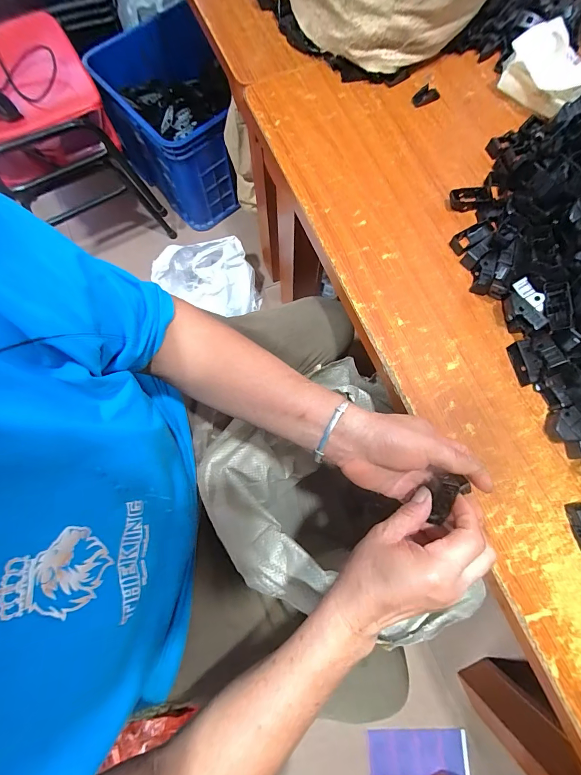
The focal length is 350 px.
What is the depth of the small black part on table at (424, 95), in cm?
50.4
